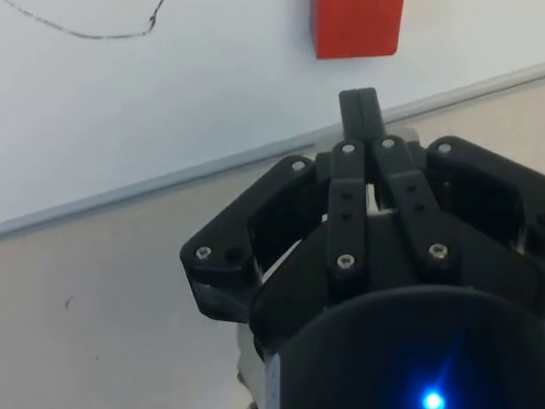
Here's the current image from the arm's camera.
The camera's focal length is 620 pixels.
(1) How far off is the white cloth at (81, 300) from whoever took this picture?
Solution: 561 millimeters
(2) what is distance of point (2, 52) to the camera
Solution: 412 millimeters
(3) Give the depth of point (127, 298) relative to the camera.
Solution: 562 millimeters
(4) Given point (62, 263) and point (308, 6), return the one farther from the camera.
Solution: point (62, 263)
(5) What's the range from the camera to point (81, 4)?
Solution: 393 millimeters
(6) How far into the scene is point (15, 229), counting from the camera?
Solution: 507 millimeters
(7) the depth at point (193, 146)?
Solution: 463 millimeters
(8) What distance is there between point (81, 4) and the white cloth at (81, 300)?
Solution: 274 millimeters
